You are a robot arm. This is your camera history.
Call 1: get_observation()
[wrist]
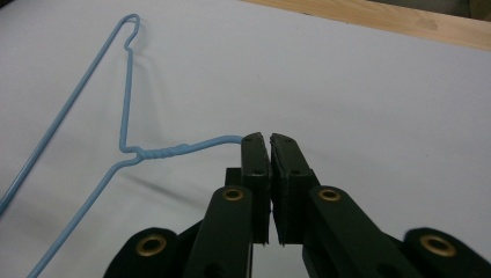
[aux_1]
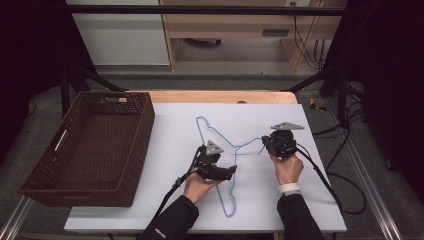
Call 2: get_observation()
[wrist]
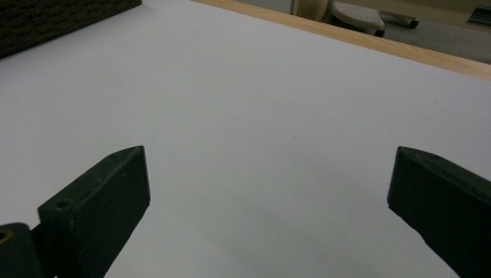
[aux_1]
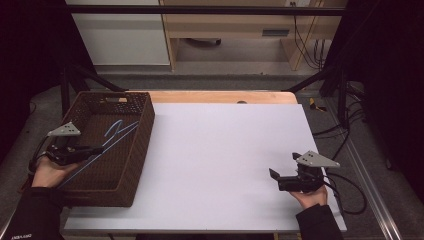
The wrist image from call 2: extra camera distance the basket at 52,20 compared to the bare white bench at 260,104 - 91 millimeters
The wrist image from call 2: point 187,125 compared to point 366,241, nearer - point 366,241
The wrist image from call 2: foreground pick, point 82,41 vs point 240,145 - point 240,145
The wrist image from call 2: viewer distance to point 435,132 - 250 millimeters
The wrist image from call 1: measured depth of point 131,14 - 297 millimeters
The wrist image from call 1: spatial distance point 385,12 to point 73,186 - 379 millimeters
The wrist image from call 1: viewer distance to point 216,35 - 272 millimeters
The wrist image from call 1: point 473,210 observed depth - 164 millimeters
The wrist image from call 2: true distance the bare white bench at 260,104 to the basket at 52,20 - 344 millimeters
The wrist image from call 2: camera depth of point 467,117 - 264 millimeters
